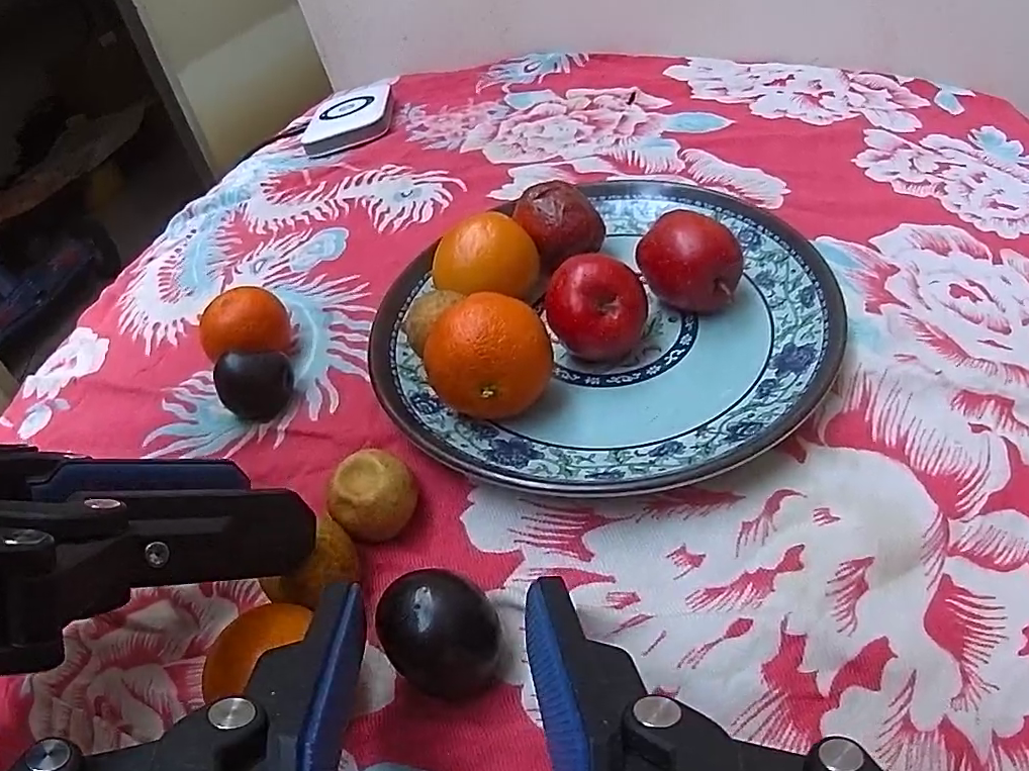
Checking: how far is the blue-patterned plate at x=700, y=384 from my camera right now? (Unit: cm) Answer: 16.4 cm
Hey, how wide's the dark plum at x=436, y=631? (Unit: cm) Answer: 2.3 cm
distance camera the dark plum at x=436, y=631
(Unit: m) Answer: 0.114 m
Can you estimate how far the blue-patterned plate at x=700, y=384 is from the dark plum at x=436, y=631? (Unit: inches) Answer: 4.0 in
